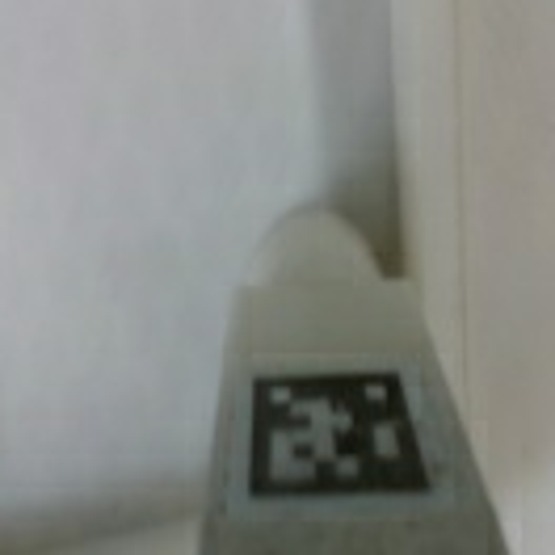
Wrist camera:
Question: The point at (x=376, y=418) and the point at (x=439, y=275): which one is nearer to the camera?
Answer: point at (x=376, y=418)

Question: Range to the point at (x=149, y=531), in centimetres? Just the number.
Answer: 14.4

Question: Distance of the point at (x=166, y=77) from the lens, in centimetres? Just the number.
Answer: 13.2

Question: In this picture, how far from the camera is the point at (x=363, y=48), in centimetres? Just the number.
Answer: 13.2

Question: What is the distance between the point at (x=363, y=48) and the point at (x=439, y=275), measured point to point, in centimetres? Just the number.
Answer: 3.3

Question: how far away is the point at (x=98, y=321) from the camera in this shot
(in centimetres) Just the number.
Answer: 13.9

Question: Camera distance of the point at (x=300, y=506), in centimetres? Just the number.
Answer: 7.1

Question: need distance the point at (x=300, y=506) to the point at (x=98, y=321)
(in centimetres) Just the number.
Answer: 7.9

